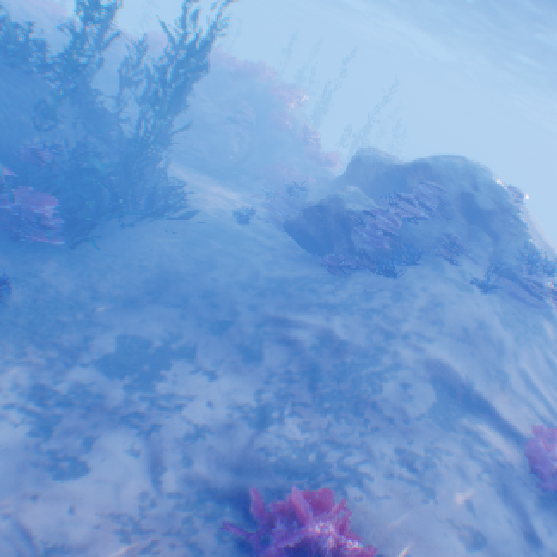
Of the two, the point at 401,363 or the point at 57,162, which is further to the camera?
the point at 57,162

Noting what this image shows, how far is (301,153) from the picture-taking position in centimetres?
2332

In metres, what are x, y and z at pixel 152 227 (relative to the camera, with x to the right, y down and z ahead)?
(-2.92, -1.29, 13.71)

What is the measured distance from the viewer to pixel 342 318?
10.9m

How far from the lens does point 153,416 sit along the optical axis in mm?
8946

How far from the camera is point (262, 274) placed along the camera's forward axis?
12641 millimetres

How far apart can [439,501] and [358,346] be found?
3.11m

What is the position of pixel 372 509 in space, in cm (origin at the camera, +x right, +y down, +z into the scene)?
(135, 314, 790)

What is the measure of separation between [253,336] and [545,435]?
5587mm

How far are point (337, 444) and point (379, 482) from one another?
84 centimetres

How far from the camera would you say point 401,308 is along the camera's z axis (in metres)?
11.2

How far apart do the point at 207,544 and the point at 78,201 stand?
25.9ft

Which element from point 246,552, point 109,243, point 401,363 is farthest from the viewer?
point 109,243

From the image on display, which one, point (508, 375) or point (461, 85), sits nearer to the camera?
point (508, 375)

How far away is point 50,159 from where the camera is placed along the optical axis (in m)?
12.5

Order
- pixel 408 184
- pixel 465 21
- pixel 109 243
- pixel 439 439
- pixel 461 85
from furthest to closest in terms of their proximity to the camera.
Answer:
1. pixel 461 85
2. pixel 465 21
3. pixel 408 184
4. pixel 109 243
5. pixel 439 439

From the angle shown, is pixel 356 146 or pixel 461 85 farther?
pixel 461 85

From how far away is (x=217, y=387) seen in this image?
960 cm

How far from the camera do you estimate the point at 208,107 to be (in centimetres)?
2184

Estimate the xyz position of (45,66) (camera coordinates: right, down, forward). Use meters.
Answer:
(-4.98, -4.69, 12.43)

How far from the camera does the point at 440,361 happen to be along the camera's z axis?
10231 millimetres

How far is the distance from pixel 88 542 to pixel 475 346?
7.18 m

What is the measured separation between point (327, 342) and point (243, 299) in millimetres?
2093
